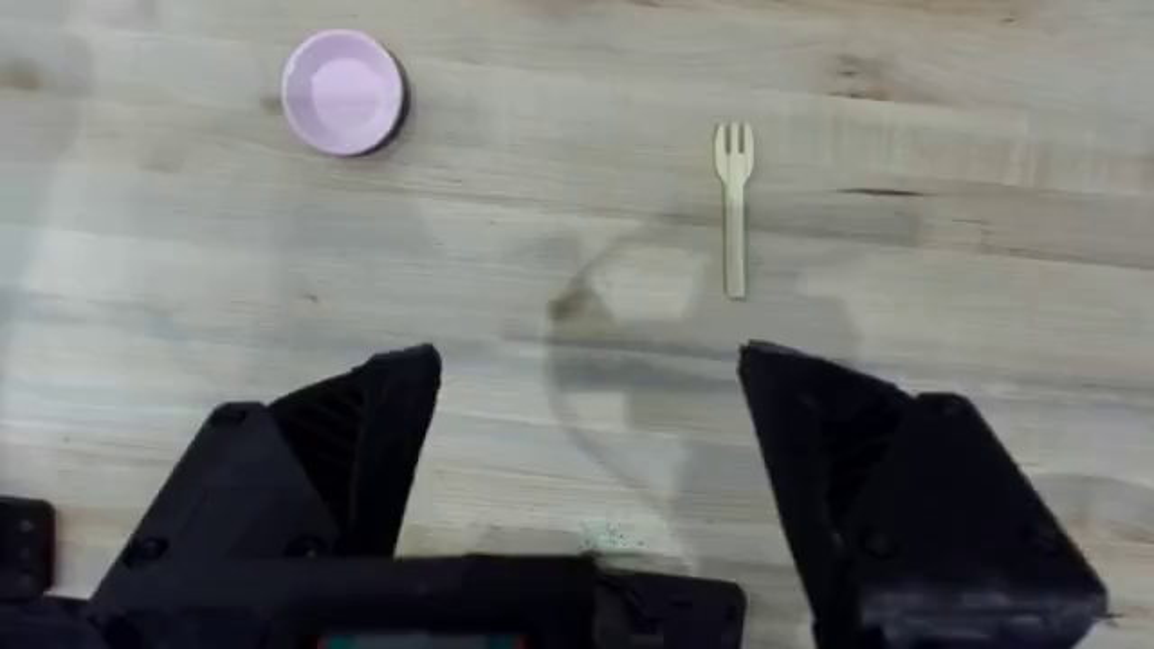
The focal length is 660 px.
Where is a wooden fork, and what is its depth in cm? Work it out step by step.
Location: (732, 181)
Edge pixels: (732, 122), (744, 297)
Size in the image = sqrt((744 - 732)**2 + (297 - 122)**2) = 175 px
True size ~ 11.4 cm
Depth = focal length * true size / size in the image = 660 * 11.4 / 175 = 43.0 cm
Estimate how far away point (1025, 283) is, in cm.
43.3
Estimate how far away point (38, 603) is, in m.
0.471
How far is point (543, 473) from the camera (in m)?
0.458
